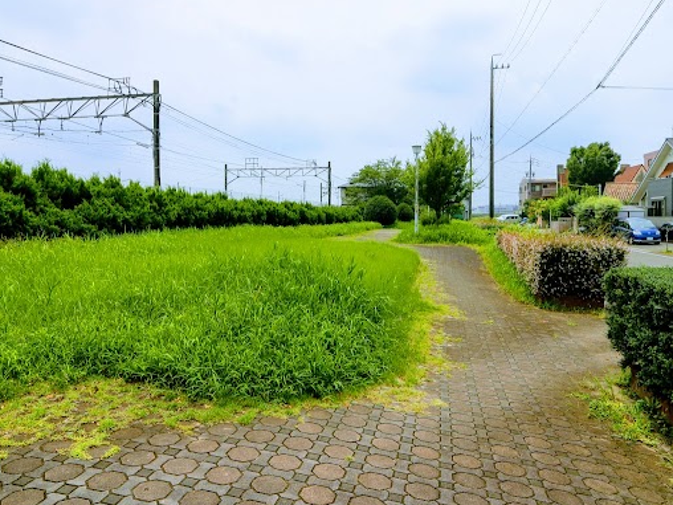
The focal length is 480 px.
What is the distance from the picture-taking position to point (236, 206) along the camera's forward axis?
75.0 feet

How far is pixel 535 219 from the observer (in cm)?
3861

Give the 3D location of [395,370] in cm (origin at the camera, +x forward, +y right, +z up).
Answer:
(477, 57, -113)

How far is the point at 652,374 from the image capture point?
3.87m

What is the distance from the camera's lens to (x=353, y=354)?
464 centimetres

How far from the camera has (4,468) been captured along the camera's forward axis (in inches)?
104

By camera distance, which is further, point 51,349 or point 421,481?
point 51,349

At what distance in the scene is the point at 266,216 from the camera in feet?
88.1

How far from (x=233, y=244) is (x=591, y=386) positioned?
290 inches

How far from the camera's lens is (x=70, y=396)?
358cm

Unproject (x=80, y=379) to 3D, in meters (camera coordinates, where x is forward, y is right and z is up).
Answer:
(3.88, -2.03, -0.99)

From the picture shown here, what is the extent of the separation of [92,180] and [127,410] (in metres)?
11.4

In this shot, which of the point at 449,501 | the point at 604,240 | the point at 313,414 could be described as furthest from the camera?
the point at 604,240

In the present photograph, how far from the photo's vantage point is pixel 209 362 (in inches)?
156

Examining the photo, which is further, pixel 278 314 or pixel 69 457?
pixel 278 314

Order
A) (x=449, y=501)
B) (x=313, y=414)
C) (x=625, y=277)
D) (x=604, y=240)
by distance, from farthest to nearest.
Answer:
(x=604, y=240) > (x=625, y=277) > (x=313, y=414) > (x=449, y=501)

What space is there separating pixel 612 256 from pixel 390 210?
36.2m

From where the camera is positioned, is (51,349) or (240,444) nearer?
(240,444)

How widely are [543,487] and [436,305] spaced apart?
5566 mm

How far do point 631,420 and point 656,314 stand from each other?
925 millimetres

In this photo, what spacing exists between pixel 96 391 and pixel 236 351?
1.08 meters

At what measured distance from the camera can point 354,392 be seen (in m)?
4.17

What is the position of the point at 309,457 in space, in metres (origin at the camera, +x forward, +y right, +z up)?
(3.03, -0.17, -1.24)
